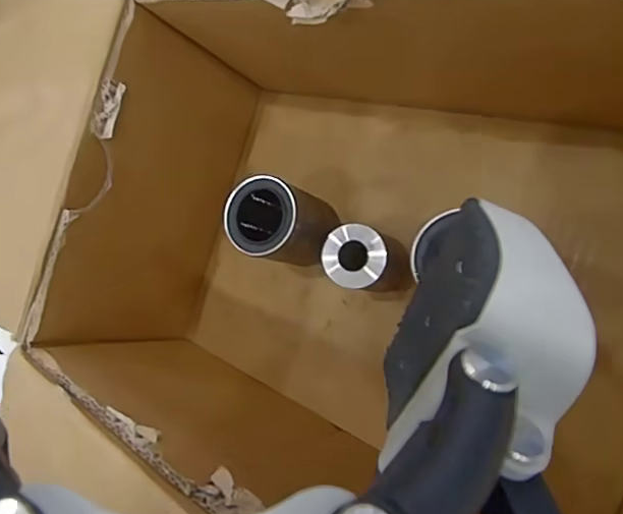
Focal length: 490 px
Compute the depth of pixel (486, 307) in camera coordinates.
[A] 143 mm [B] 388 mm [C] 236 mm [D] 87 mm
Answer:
D
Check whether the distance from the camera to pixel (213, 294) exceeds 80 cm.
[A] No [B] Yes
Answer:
A
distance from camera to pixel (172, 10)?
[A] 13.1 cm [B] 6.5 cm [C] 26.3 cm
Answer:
C
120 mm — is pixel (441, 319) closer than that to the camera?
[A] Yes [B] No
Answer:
A
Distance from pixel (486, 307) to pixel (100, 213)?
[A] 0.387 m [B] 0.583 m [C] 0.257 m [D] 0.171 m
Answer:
C
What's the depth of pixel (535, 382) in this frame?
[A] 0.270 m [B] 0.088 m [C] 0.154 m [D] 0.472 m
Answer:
B
